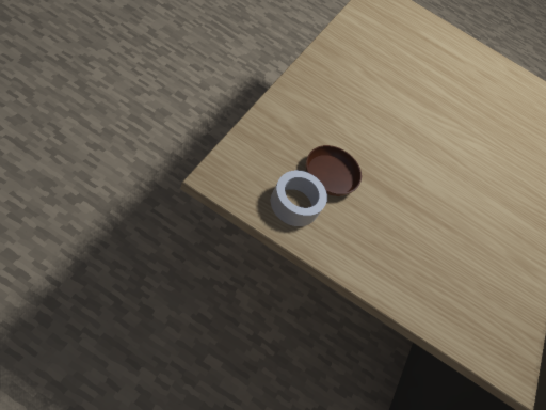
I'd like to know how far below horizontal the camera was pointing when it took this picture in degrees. approx. 55°
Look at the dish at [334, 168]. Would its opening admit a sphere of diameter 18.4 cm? no
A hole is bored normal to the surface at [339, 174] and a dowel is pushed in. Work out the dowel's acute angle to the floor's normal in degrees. approx. 0°
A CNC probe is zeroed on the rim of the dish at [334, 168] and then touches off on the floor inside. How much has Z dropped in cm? approx. 2.3 cm
